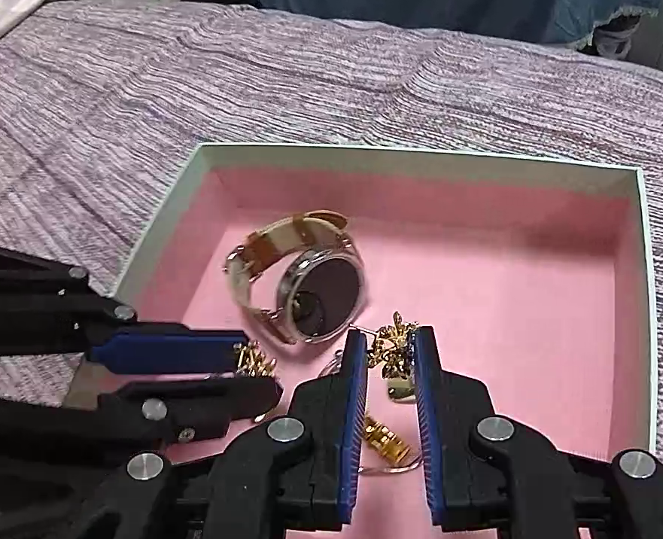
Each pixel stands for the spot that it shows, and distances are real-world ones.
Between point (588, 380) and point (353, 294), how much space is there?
100 millimetres

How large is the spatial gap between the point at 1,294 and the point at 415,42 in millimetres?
307

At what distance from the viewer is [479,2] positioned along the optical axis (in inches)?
25.04

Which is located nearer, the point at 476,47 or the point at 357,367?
the point at 357,367

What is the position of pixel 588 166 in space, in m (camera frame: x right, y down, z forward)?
(0.094, -0.037, 0.148)

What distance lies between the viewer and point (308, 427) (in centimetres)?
8.5

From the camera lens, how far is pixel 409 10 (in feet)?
2.325

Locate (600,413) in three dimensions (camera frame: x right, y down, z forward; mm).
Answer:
(97, 57, 145)

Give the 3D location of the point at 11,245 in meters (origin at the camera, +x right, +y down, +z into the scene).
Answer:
(-0.230, -0.010, 0.272)

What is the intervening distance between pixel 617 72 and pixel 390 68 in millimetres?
155

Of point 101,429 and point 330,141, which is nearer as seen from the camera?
point 101,429

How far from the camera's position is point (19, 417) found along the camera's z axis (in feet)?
0.284

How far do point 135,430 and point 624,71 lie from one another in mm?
319

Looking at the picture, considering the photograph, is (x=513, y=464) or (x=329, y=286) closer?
(x=513, y=464)

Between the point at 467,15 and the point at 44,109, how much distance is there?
25.70 inches

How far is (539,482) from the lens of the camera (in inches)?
2.49

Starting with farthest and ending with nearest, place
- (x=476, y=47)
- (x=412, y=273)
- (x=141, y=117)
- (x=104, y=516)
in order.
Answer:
(x=141, y=117) > (x=476, y=47) > (x=412, y=273) > (x=104, y=516)

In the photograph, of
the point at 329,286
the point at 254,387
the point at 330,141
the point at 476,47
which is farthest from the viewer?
the point at 476,47

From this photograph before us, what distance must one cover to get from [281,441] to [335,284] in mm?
105

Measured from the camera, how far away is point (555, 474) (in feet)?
0.212

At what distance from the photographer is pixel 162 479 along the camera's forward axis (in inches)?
2.76

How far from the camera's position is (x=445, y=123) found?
0.245 meters

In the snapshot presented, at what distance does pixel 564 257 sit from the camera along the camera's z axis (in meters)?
0.182
